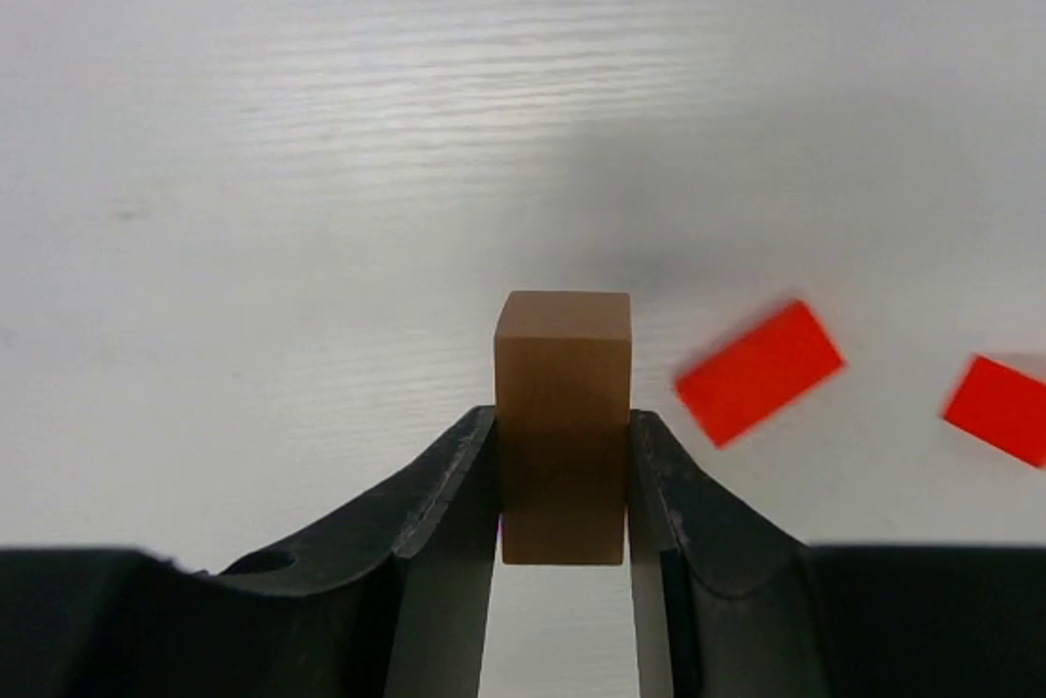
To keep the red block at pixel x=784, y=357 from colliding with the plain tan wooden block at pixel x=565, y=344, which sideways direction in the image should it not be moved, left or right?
left
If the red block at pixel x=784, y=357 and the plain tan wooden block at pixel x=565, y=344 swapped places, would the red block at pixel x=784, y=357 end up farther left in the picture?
yes
